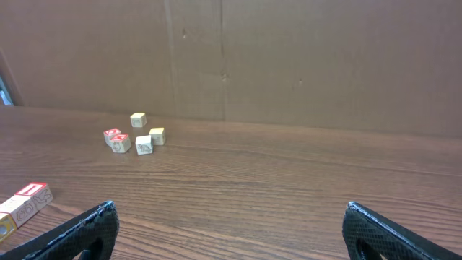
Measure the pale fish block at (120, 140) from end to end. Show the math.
Real size ~ 4.1 cm
Opposite edges: (119, 134), (122, 153)
Apparent size = sqrt((122 - 119)**2 + (153 - 134)**2) = 19 px
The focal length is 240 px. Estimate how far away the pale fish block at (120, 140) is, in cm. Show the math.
Distance from the camera = focal length * real size / apparent size = 240 * 4.1 / 19 = 51.8 cm
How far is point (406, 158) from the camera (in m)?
0.461
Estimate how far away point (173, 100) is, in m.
0.672
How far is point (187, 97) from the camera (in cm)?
65.6
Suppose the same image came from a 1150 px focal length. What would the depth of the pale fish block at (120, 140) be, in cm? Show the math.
Distance from the camera = focal length * real size / apparent size = 1150 * 4.1 / 19 = 248.2 cm
